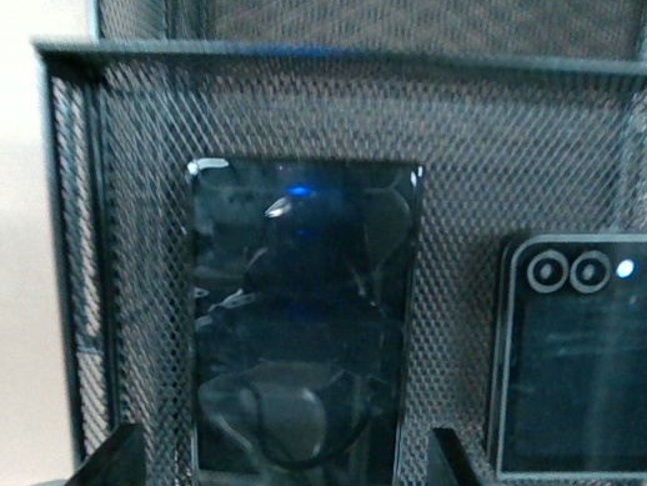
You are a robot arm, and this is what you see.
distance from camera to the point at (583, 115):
16.0 centimeters
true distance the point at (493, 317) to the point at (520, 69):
7.7 centimeters
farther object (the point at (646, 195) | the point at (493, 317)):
The point at (646, 195)
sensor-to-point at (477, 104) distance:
15.2 centimeters
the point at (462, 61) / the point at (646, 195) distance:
15.9 centimeters
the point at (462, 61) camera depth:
12.5 centimeters
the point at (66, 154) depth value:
14.0 centimeters
